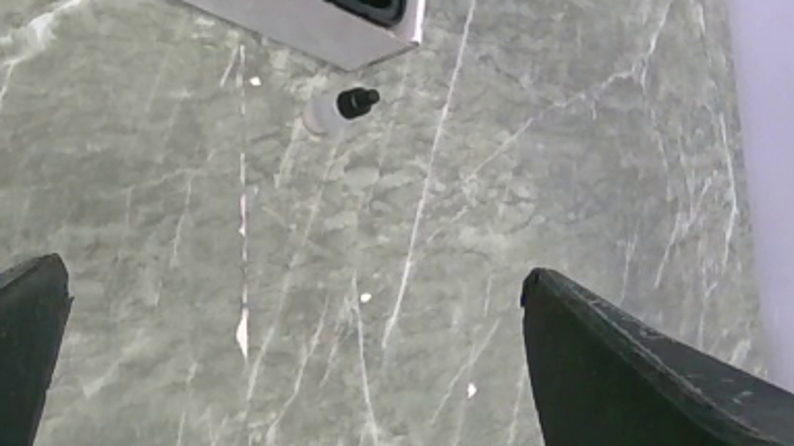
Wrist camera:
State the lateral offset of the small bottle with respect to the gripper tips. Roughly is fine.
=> 6 mm to the right.
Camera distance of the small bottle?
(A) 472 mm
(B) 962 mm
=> (A)
